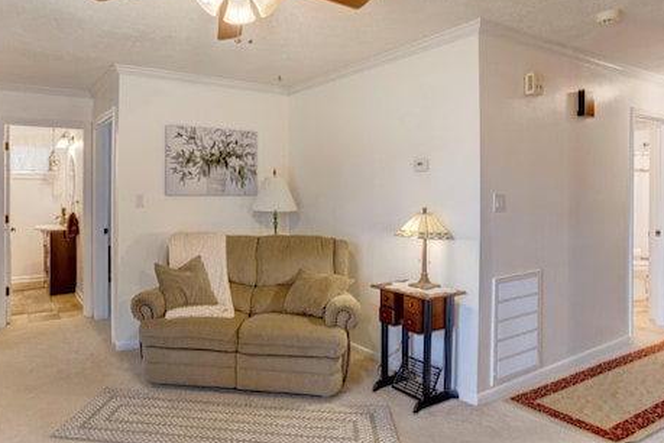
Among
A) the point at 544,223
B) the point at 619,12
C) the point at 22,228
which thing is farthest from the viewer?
the point at 22,228

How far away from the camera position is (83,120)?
4.46 metres

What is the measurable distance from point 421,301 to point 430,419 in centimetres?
65

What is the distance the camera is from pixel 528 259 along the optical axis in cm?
328

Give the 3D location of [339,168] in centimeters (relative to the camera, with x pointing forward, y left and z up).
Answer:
(399, -5, 44)

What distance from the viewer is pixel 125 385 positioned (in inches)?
117

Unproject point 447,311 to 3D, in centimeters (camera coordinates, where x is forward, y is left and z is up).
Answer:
(298, -69, -55)

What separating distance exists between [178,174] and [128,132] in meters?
0.53

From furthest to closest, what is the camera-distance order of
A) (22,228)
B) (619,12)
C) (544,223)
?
(22,228) → (544,223) → (619,12)

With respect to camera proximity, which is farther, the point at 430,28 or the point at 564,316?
the point at 564,316

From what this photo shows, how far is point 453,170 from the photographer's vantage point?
10.1ft

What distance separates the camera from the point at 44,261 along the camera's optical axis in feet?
20.0

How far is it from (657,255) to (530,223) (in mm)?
2191

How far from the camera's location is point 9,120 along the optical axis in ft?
13.5

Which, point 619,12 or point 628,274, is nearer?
point 619,12

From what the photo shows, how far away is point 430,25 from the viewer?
9.56ft

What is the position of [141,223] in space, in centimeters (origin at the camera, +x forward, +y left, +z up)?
(374, 156, -2)

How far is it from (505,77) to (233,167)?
7.58 ft

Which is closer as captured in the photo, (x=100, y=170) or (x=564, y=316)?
(x=564, y=316)

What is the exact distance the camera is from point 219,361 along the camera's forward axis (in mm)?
2913

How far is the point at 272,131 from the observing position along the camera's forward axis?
449 centimetres

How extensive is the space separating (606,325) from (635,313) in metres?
1.49

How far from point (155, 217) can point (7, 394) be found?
5.33 feet
